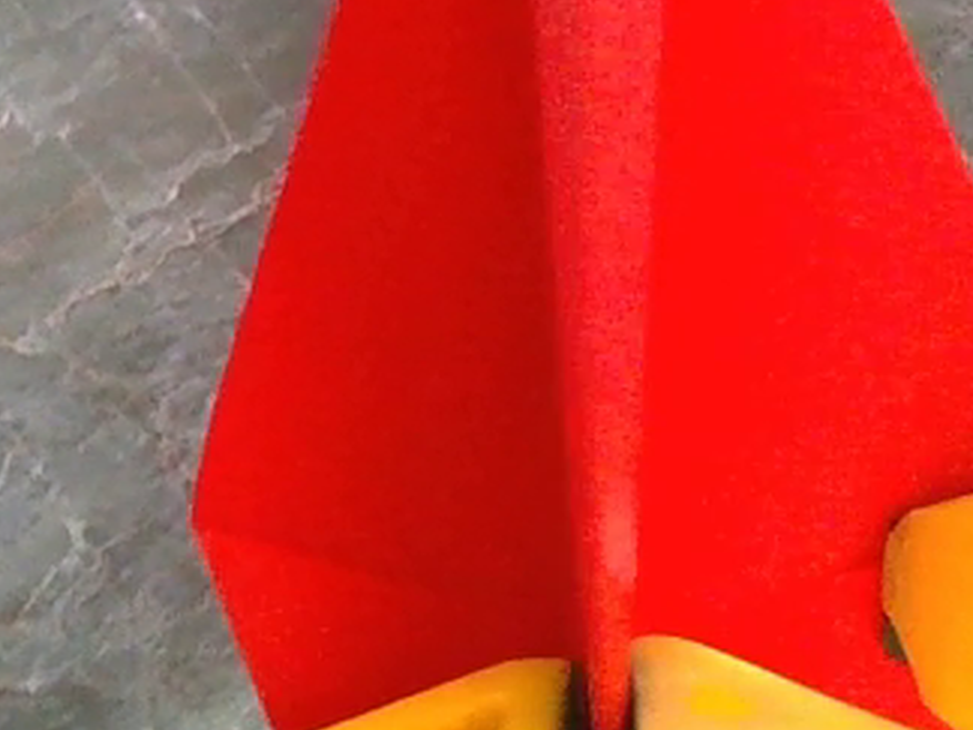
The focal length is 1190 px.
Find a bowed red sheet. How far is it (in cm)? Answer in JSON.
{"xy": [638, 301], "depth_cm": 11.4}
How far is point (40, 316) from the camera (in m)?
0.126
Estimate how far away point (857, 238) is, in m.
0.113
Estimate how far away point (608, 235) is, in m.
0.114
